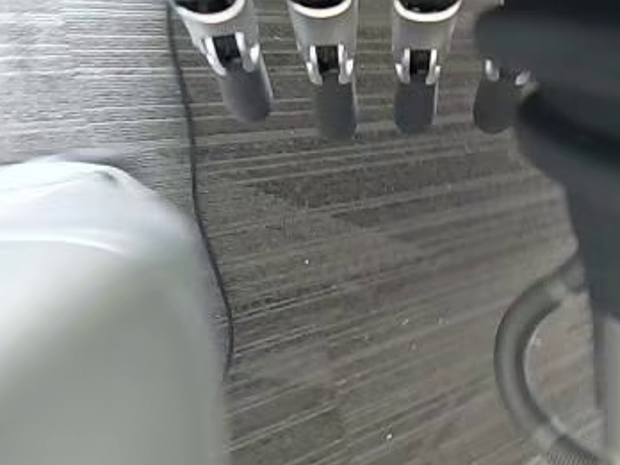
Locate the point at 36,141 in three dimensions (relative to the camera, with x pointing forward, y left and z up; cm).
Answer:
(60.2, 25.9, 8.8)

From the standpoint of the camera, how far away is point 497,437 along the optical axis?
2.728 feet

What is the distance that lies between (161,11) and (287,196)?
23.9cm

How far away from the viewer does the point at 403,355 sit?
0.77 m

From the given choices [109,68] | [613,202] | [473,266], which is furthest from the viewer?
[473,266]

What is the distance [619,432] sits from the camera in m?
0.06

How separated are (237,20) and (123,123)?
1.729 ft

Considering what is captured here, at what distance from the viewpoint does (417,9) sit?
12.7cm

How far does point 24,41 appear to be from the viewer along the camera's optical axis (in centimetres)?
59.8

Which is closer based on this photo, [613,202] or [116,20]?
[613,202]

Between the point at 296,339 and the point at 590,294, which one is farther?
the point at 296,339

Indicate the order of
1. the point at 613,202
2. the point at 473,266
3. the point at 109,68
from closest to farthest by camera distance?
1. the point at 613,202
2. the point at 109,68
3. the point at 473,266

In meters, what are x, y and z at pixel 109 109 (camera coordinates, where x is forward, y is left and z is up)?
(0.626, 0.201, 0.127)

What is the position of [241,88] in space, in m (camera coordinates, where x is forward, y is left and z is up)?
(0.171, 0.019, 0.043)

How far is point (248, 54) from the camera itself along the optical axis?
15.8 cm

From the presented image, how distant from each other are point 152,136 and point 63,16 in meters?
0.14

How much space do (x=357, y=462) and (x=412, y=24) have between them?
27.67 inches

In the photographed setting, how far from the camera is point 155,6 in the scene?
2.108ft

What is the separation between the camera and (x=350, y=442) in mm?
734

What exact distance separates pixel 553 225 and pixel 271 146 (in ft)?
1.62

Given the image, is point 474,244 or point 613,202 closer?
point 613,202

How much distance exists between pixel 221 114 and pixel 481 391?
54.4 centimetres

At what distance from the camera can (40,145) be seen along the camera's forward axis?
1.980ft
